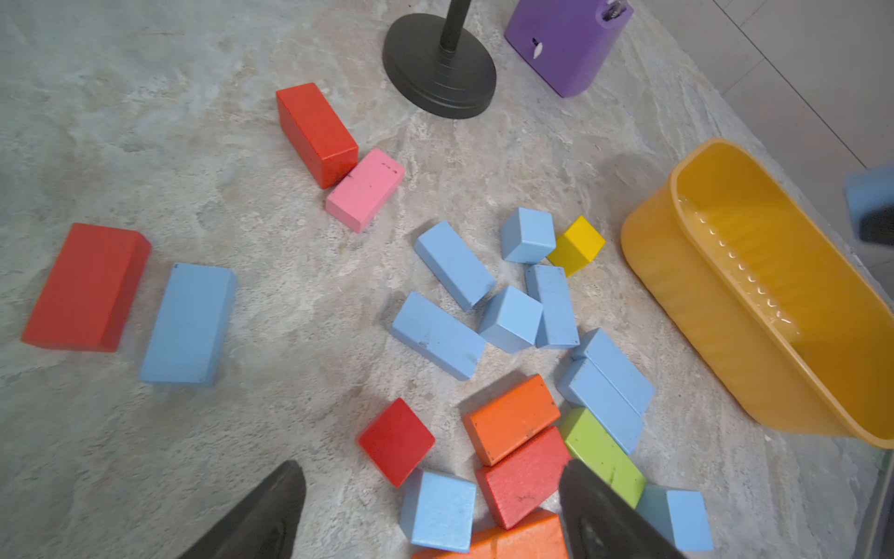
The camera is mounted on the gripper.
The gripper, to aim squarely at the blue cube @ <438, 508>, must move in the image down.
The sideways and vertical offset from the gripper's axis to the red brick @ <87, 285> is 16.9 cm to the left and 2.2 cm up.
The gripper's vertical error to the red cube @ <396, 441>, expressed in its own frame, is 4.4 cm down.
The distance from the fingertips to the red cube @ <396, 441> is 6.5 cm.
